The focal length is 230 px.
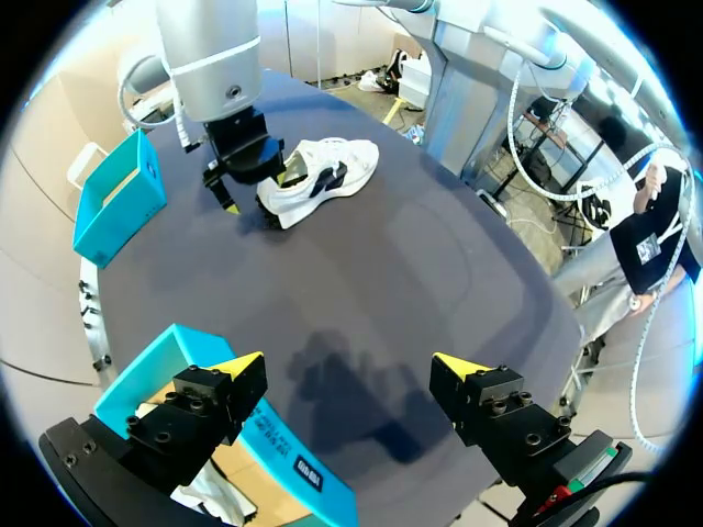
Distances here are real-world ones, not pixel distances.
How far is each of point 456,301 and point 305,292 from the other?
0.28 metres

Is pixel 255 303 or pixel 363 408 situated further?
pixel 255 303

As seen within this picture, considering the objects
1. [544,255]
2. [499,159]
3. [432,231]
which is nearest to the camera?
[432,231]

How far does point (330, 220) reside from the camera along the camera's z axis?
17.88 inches

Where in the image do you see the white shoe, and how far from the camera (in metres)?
(320, 181), 0.404 metres

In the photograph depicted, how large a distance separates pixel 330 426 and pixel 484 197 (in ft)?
4.08

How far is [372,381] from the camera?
0.34 m

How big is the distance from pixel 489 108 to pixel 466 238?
0.54 meters

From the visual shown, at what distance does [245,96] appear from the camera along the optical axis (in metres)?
0.17

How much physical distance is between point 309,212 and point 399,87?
7.973 feet

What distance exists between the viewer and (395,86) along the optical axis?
194.2 centimetres

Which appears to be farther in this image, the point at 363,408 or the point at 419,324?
the point at 419,324

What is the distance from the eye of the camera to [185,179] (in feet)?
1.62

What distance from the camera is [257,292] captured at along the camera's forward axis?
1.284 feet

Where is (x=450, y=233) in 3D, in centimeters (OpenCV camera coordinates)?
(21.5, -7.6, 45.7)

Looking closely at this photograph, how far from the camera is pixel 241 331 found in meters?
0.36

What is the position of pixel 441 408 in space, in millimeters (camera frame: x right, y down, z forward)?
(158, 242, 327)

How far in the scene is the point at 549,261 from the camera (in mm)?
1357
